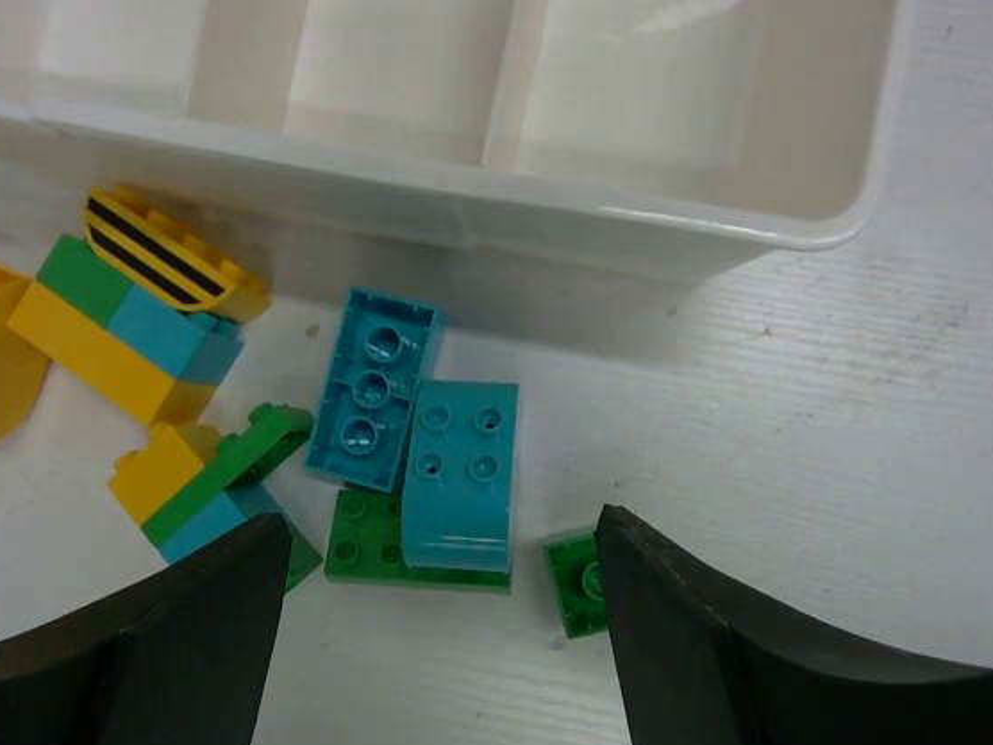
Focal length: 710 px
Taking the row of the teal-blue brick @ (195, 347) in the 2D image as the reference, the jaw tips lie below it.
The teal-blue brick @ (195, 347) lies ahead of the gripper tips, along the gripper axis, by 9.3 centimetres.
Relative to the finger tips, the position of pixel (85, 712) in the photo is lower.
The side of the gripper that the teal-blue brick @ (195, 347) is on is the left.
